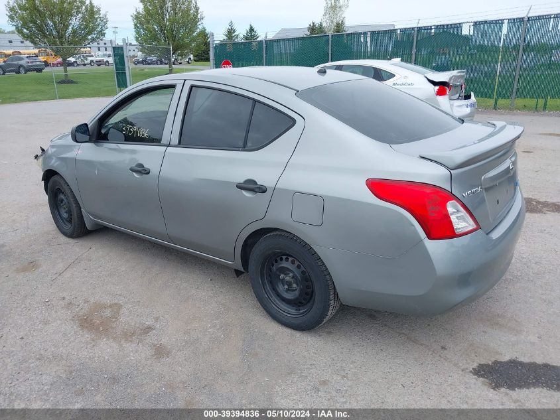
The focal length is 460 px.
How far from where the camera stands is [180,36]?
3028cm

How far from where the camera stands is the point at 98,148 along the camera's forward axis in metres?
4.01

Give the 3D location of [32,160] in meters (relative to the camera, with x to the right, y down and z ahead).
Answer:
(-4.49, -0.90, 8.33)

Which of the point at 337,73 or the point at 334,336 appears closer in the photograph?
the point at 334,336

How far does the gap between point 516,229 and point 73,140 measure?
12.4 feet

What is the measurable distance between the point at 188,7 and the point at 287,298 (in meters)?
32.2

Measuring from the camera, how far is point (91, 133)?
4077mm

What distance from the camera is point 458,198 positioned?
241 centimetres

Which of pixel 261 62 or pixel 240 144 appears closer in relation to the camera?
pixel 240 144

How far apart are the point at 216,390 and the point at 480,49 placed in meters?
14.1

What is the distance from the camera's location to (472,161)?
2.48 meters

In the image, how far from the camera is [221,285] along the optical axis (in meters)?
3.74

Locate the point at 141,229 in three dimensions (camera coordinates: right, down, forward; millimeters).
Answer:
(-1162, 167, 3857)

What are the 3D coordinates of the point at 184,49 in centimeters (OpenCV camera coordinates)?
(-630, -1062, 3039)

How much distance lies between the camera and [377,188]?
2463mm

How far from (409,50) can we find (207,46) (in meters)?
32.8

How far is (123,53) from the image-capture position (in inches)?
828

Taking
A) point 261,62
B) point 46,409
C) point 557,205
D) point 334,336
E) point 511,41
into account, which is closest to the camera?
point 46,409

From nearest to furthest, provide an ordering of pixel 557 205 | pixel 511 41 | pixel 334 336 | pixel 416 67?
pixel 334 336 < pixel 557 205 < pixel 416 67 < pixel 511 41

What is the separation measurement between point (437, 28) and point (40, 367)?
14.7 m

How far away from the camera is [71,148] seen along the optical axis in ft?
14.2

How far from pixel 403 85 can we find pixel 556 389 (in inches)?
295

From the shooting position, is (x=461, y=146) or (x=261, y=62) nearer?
(x=461, y=146)
